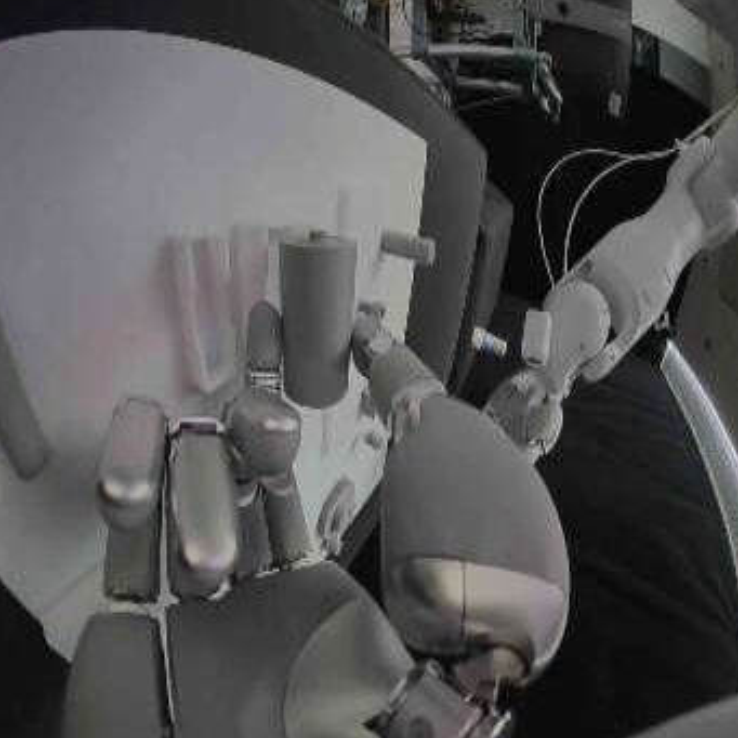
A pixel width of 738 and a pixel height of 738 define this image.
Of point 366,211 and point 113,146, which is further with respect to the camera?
point 366,211

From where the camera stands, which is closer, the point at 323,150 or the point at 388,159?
the point at 323,150

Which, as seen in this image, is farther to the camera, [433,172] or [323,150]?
[433,172]

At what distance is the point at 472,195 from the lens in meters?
0.541

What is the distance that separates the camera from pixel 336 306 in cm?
12.4

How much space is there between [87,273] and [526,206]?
301.0 centimetres

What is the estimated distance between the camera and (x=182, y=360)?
11.0 cm

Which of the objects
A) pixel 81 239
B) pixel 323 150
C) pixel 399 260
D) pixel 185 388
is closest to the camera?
pixel 81 239

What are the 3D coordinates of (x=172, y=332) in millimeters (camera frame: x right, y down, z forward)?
(-81, -14, 102)

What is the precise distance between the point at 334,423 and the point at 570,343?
29.2cm

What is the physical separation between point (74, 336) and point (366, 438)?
27.5 cm

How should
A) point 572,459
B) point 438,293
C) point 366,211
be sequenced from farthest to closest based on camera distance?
point 572,459, point 438,293, point 366,211

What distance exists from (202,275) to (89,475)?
8.5 cm

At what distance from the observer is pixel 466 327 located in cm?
104.3

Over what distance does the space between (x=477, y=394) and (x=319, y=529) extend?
1.141 m

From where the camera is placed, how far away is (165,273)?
9.4cm

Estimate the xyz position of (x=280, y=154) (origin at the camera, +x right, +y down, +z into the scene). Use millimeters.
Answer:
(-41, -88, 128)

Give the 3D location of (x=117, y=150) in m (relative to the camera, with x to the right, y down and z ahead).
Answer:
(-0.081, -0.064, 0.064)

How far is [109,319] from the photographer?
0.077 m

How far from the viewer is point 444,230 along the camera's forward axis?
1.373ft

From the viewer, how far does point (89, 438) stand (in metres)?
0.076

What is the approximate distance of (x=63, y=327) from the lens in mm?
61

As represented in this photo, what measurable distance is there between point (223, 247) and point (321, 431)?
0.526 ft
